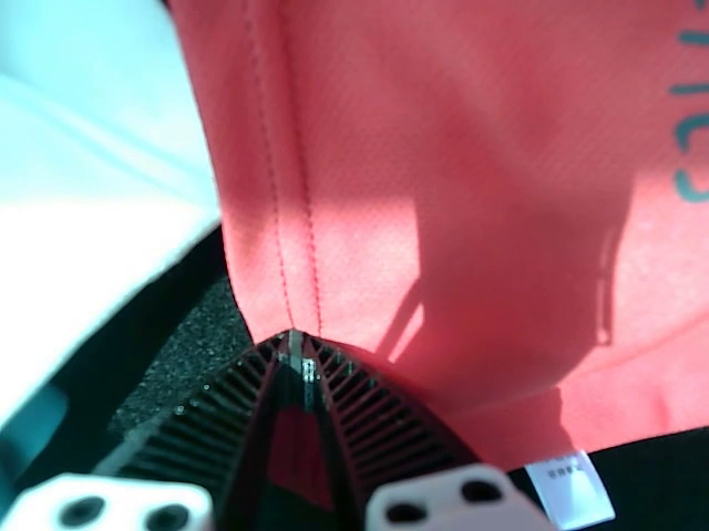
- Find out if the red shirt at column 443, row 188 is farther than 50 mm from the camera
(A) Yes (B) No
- (A) Yes
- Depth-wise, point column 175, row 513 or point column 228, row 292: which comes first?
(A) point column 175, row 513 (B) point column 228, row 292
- (A) point column 175, row 513
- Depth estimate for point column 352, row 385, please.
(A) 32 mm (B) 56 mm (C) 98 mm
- (C) 98 mm
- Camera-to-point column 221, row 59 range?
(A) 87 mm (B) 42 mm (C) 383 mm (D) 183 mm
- (A) 87 mm
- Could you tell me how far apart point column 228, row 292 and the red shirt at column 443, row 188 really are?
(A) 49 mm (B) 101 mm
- (A) 49 mm
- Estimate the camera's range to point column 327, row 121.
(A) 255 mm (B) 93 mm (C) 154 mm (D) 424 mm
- (B) 93 mm
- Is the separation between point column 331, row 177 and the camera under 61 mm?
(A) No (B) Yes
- (A) No
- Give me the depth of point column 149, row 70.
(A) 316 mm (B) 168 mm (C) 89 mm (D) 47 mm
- (C) 89 mm
